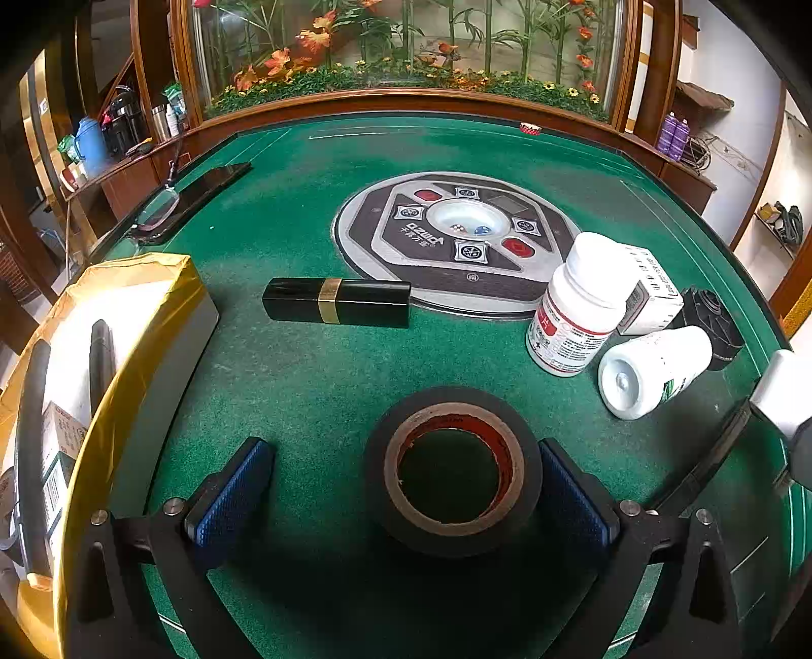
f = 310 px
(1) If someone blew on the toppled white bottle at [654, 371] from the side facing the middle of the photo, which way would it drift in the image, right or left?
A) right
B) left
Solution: A) right
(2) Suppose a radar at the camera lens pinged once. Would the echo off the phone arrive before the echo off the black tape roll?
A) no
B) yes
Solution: A) no
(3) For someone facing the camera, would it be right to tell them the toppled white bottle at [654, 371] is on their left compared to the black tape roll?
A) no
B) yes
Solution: B) yes
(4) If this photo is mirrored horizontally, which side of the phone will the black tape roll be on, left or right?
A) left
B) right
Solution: A) left
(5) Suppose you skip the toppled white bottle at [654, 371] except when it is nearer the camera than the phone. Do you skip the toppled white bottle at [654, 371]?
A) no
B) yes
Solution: A) no
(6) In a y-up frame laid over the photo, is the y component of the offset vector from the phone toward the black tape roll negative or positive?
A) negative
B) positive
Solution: A) negative
